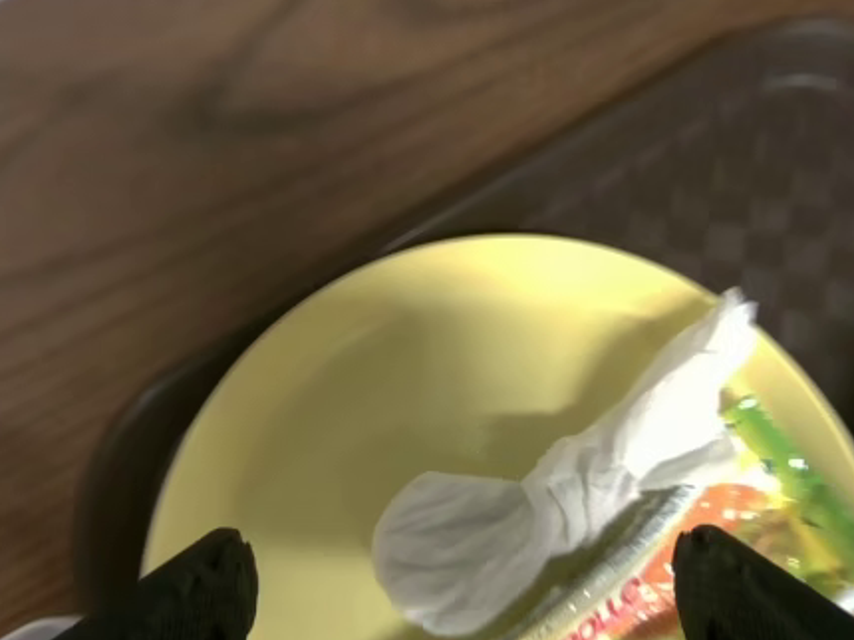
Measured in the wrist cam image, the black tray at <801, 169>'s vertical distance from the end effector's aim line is three centimetres up.
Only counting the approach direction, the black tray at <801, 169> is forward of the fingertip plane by fourteen centimetres.
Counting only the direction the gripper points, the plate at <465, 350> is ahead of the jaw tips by ten centimetres.
